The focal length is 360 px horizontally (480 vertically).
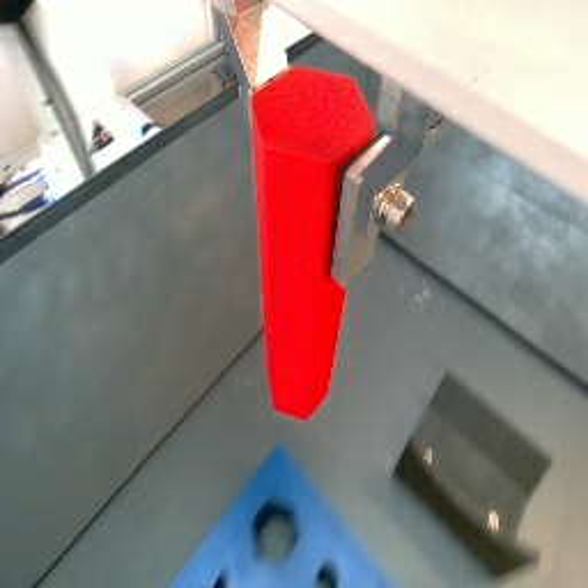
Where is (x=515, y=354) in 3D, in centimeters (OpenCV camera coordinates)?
(30.0, 5.7, 46.7)

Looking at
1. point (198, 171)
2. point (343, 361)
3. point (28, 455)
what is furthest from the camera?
point (343, 361)

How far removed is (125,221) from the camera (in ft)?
1.279

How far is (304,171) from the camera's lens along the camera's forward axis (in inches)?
4.88

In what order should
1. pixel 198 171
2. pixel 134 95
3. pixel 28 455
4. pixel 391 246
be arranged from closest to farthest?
pixel 28 455, pixel 198 171, pixel 391 246, pixel 134 95

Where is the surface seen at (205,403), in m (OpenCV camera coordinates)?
(-0.100, 0.098, 0.441)

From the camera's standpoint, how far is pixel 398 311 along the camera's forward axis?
1.649 feet

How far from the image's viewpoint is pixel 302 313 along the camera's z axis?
16.7cm

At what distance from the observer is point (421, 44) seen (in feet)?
0.242

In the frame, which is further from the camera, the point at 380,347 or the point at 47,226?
the point at 380,347

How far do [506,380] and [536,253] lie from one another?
0.130 metres

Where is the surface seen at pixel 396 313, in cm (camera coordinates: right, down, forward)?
(15.2, 1.8, 50.2)

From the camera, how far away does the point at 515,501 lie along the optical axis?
375 mm

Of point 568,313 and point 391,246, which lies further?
point 391,246

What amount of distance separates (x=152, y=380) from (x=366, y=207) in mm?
354

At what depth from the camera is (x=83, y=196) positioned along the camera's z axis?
371 mm

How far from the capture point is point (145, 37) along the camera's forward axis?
86.1cm

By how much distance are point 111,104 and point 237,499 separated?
44.6cm

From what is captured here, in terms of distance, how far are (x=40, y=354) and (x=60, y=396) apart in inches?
1.44

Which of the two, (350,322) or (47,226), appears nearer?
(47,226)

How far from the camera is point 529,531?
368mm

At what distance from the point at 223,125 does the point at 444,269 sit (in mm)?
339

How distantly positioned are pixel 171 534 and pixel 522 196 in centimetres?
52.7
